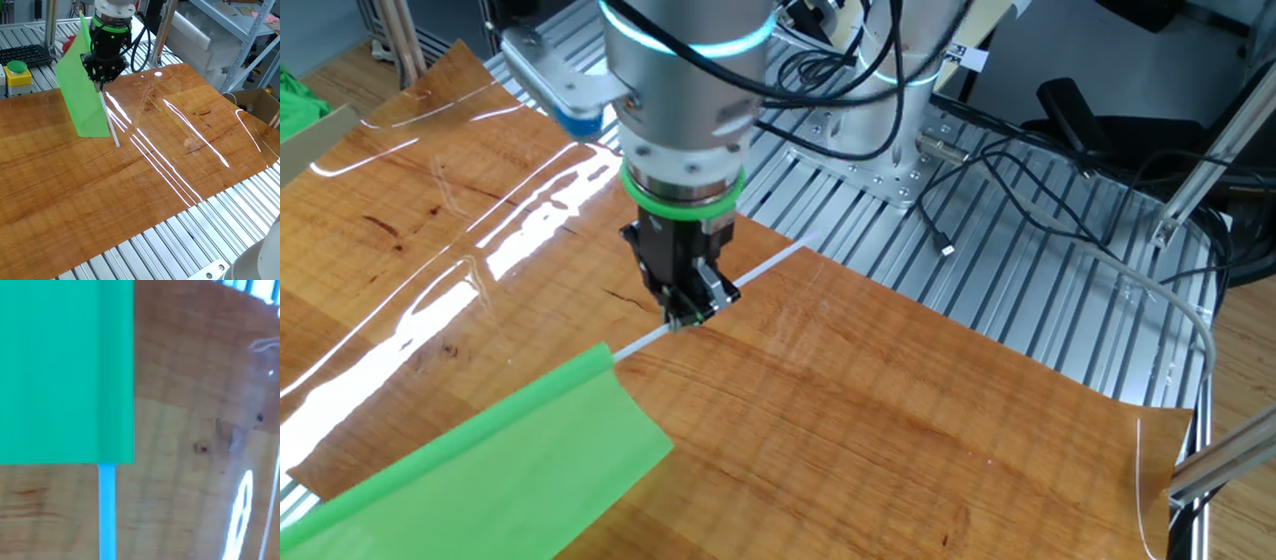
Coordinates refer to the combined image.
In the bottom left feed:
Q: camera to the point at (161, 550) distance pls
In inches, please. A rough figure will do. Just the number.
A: 25
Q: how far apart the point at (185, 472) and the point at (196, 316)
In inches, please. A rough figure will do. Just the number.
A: 7
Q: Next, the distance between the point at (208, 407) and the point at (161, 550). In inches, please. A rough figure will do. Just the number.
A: 6
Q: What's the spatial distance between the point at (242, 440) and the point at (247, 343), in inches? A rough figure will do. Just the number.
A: 4
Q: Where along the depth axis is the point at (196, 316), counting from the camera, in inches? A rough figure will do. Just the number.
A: 26
